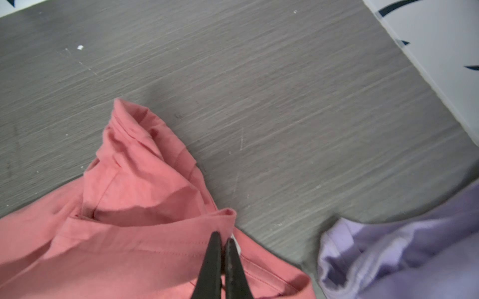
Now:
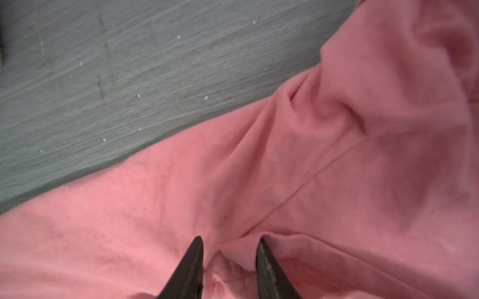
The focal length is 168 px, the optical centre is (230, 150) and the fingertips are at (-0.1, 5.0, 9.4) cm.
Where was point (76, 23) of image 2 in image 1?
out of view
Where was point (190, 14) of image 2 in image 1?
[74, 122]
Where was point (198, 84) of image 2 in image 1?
[77, 159]
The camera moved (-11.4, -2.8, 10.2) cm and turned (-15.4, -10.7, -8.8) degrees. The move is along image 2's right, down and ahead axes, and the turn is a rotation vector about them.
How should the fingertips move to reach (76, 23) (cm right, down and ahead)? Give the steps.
Same point in image 1: out of view, so can't triangulate
Estimated depth: about 13.6 cm
Right of the camera: about -12.4 cm
Down from the camera: about -9.7 cm
Offset = (right, down, depth) - fingertips = (-12.4, -9.7, 13.6) - (-0.1, 5.0, 9.4) = (-12.3, -14.7, 4.2) cm
Is that point where the fingertips would close? no
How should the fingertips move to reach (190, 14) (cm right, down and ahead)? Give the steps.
Same point in image 1: (74, 122)
Lens distortion: small
Corrected for the turn = (74, 122) rotated by (15.4, 10.7, 8.8) degrees = (122, 59)
Disparity in x = 122 - 190 = -68 px
Pixels from centre = 122 - 230 = -108 px
Depth = (focal length * move right - pixels from centre * move ahead) / disparity = (168 * (-11.4) - (-108) * 10.2) / (-68) = (-1915.2 - (-1101.6)) / (-68) = -813.6 / (-68) = 12.0 cm
Right of the camera: about -2.9 cm
Down from the camera: about -9.1 cm
Offset = (right, down, depth) - fingertips = (-2.9, -9.1, 12.0) - (-0.1, 5.0, 9.4) = (-2.8, -14.1, 2.6) cm
Is that point where the fingertips would close? no
